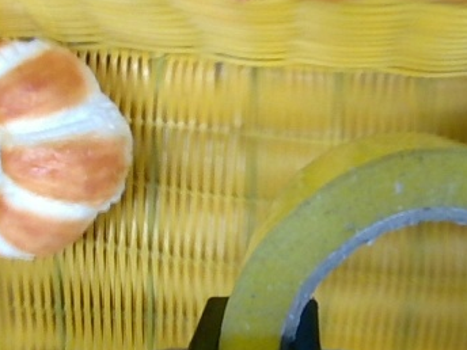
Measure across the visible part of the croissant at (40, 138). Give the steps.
Real span ≈ 9.5 cm
Opposite edges: (33, 257), (46, 43)
Apparent span = sqrt((46 - 33)^2 + (257 - 43)^2) = 214 px
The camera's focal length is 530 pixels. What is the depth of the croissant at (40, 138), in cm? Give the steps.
Distance = focal length * real span / apparent span = 530 * 9.5 / 214 = 23.5 cm
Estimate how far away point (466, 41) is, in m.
0.224
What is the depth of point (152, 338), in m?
0.278
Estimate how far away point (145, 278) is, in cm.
27.2
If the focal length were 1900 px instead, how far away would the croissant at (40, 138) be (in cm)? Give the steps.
Distance = focal length * real span / apparent span = 1900 * 9.5 / 214 = 84.3 cm
